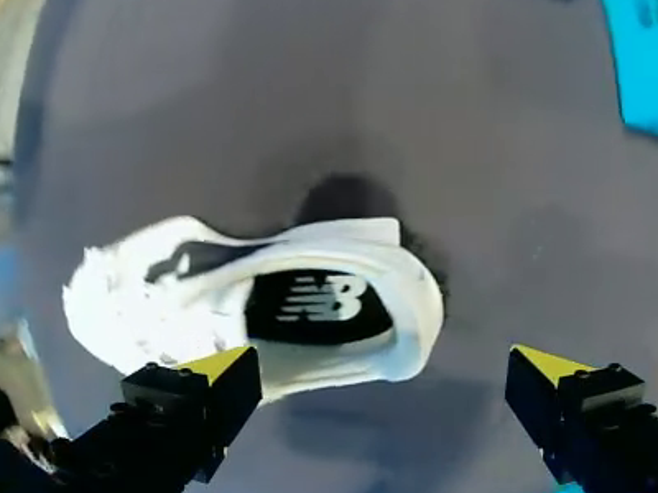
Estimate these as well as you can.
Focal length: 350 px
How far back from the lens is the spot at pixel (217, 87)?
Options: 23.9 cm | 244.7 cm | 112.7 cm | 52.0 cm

23.9 cm

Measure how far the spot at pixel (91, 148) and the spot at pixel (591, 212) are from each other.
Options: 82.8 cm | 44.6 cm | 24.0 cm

44.6 cm

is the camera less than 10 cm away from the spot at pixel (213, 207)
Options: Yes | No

No

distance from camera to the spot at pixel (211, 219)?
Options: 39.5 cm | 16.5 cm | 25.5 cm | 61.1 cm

25.5 cm

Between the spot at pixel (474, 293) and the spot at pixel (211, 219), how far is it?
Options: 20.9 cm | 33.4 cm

20.9 cm

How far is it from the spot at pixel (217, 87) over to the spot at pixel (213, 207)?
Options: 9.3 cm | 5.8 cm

9.3 cm

